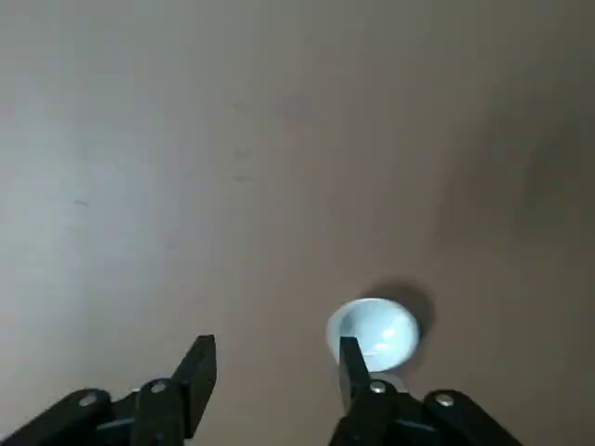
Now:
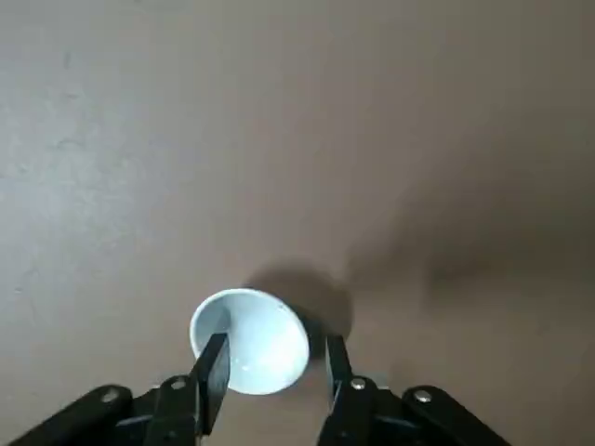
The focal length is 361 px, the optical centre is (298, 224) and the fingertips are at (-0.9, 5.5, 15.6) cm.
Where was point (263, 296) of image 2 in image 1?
[387, 300]
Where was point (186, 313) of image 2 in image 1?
[321, 320]
